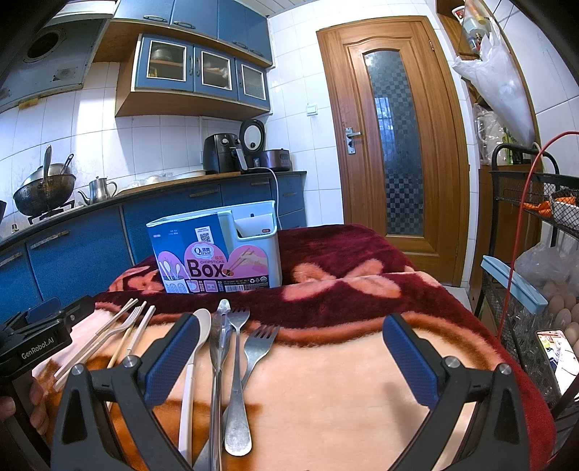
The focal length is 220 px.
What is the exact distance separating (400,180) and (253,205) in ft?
3.997

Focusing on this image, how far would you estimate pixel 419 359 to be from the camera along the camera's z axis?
2.67 inches

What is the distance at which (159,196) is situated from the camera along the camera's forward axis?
0.691m

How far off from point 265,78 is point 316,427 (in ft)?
6.421

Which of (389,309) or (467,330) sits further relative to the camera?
(389,309)

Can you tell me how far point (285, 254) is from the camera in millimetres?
410

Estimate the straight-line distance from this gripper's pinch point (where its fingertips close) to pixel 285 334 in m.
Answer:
0.076

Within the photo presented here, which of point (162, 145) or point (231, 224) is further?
point (162, 145)

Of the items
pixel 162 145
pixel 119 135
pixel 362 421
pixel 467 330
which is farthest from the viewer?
pixel 162 145

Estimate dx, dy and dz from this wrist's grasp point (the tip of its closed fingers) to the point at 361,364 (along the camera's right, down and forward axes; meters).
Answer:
(0.052, 0.048, 0.015)

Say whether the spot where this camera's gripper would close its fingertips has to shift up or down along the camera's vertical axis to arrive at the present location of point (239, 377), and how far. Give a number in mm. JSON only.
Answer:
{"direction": "down", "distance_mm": 58}

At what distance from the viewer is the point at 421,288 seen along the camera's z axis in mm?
226

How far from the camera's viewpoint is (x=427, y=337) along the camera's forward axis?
0.152 metres

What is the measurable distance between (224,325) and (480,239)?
1307 millimetres

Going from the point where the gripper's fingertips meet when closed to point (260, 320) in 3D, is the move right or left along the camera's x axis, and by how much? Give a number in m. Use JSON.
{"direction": "left", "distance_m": 0.032}

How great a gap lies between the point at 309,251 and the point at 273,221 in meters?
0.121

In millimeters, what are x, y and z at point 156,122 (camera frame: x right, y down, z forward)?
(-828, -796, 1016)

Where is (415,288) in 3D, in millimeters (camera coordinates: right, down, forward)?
(147, 44, 229)

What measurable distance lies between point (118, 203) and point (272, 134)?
131.9 cm

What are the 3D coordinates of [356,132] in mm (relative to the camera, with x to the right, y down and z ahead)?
(423, -761, 1230)

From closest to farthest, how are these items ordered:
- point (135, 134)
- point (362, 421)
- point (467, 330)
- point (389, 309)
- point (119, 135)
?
point (362, 421)
point (467, 330)
point (389, 309)
point (119, 135)
point (135, 134)

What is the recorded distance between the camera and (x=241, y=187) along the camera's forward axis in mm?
1052

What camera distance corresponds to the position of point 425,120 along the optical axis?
984mm

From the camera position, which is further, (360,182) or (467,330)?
(360,182)

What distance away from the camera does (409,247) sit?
130.6cm

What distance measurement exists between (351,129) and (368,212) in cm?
56.0

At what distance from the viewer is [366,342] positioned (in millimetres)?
167
